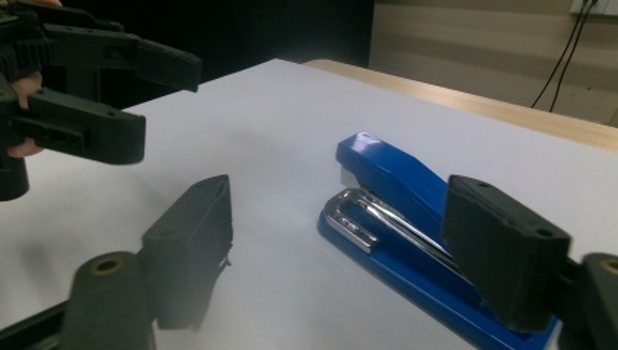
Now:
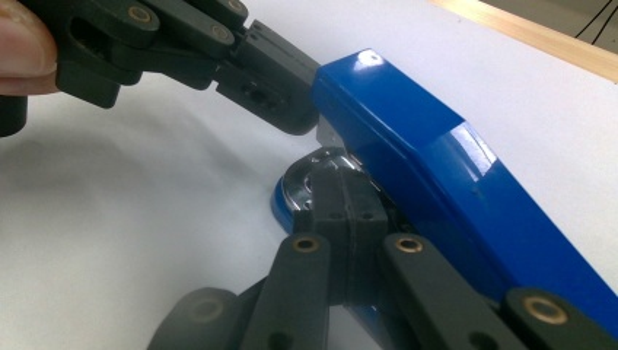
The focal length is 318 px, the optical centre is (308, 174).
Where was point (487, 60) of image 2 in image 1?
[445, 127]
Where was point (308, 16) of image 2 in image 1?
[317, 114]
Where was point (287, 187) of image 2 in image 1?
[328, 213]
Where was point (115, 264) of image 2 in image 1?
[231, 270]
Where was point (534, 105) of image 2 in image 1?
[479, 151]
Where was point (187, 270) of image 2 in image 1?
[275, 268]
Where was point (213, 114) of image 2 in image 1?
[269, 182]
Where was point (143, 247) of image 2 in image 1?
[245, 260]
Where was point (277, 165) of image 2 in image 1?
[317, 207]
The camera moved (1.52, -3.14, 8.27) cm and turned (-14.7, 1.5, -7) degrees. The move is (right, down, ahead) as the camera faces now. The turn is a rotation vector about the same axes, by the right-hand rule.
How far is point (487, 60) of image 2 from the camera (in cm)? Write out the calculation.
Same point in image 1: (445, 127)
Lens distortion: small
With the camera's turn undone = (445, 127) rotated by (14.7, -1.5, 7) degrees = (454, 58)
Parallax in x = 454 − 487 = -33 px
Pixels from centre = 454 − 308 = 146 px
Depth = (focal length × move right − pixels from centre × move ahead) / parallax = (318 × 1.52 − 146 × 8.27) / (-33) = (483.36 − 1207.42) / (-33) = -724.06 / (-33) = 21.9 cm
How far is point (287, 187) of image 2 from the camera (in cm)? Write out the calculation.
Same point in image 1: (328, 213)
Lens distortion: small
With the camera's turn undone = (328, 213) rotated by (14.7, -1.5, 7) degrees = (320, 133)
Parallax in y = 133 − 187 = -54 px
Pixels from centre = 133 − 174 = -41 px
Depth = (focal length × move down − pixels from centre × move ahead) / parallax = (318 × (-3.14) − (-41) × 8.27) / (-54) = (-998.52 − (-339.07)) / (-54) = -659.45 / (-54) = 12.2 cm
